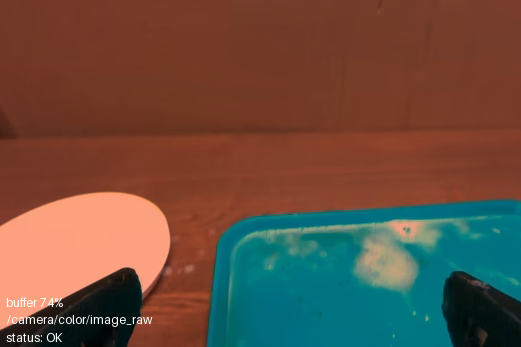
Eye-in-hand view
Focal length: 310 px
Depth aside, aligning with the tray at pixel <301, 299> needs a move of 0.8 cm right and 16.2 cm down.
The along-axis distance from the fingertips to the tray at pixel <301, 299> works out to 14.1 cm.
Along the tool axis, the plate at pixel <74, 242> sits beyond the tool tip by 20.0 cm.
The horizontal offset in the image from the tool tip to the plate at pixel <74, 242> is 23.8 cm left.
